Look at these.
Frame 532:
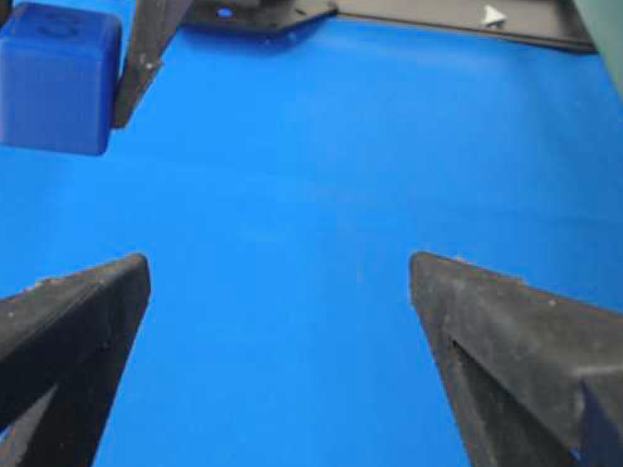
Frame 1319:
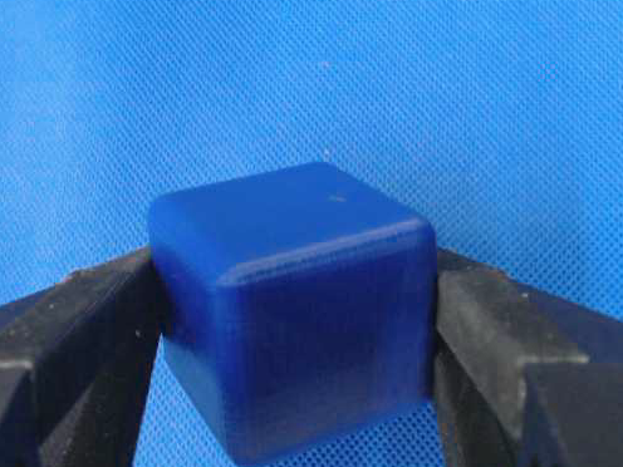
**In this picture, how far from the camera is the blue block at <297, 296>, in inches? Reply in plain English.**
4.5 inches from the camera.

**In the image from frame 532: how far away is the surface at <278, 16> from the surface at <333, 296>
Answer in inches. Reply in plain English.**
Estimated: 12.1 inches.

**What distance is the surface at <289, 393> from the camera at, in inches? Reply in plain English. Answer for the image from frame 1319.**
Roughly 4.7 inches from the viewpoint.

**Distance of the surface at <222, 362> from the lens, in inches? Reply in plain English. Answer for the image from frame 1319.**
Estimated at 4.5 inches.

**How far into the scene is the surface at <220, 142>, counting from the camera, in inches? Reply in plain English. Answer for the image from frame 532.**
It's about 23.9 inches away.

